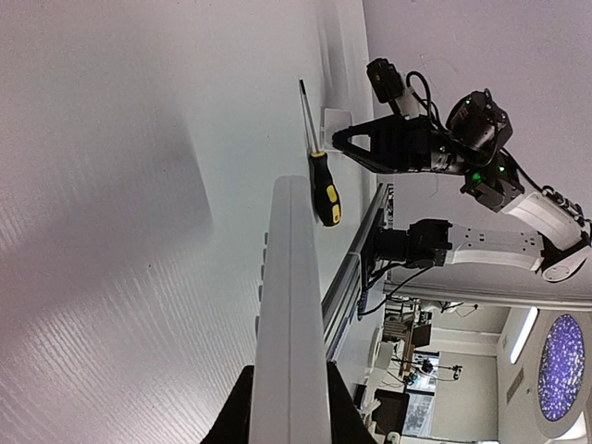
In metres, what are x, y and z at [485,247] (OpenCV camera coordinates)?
(0.353, 0.055, 0.486)

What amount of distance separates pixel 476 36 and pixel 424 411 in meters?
5.699

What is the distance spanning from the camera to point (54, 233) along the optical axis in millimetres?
95

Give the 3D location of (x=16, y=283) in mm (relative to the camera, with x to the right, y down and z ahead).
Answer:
(-95, 23, 80)

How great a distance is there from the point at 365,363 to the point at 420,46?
76.8 centimetres

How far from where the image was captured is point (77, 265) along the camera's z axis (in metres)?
0.105

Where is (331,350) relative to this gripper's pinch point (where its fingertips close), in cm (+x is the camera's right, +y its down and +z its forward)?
(6.1, 13.0, 31.0)

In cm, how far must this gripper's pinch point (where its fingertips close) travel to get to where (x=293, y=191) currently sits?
7.4

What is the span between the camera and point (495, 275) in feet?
2.324

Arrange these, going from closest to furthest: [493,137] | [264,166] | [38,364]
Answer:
1. [38,364]
2. [264,166]
3. [493,137]

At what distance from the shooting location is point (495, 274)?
708 millimetres

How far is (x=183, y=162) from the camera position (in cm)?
15.7

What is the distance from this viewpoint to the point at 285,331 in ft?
0.237

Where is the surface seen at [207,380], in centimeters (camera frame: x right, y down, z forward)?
(-5.2, 10.7, 18.3)

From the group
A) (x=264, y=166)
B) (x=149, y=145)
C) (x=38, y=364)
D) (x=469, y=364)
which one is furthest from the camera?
(x=469, y=364)

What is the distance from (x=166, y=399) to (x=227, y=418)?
0.380 ft

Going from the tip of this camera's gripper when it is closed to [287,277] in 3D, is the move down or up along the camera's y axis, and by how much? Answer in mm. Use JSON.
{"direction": "up", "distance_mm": 36}

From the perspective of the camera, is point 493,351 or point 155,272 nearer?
point 155,272

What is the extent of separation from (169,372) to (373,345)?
0.733 m

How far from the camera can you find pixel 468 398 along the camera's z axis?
4.269m

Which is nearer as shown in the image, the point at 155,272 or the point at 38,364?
the point at 38,364

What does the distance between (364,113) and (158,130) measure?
0.489m

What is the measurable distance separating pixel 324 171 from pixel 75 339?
26.6 cm

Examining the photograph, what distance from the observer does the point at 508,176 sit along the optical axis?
337mm

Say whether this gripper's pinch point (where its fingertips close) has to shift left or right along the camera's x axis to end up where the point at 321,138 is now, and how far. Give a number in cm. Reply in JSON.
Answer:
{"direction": "right", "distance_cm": 3.8}

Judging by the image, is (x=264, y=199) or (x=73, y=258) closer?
(x=73, y=258)

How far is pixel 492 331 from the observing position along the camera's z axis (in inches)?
195.47
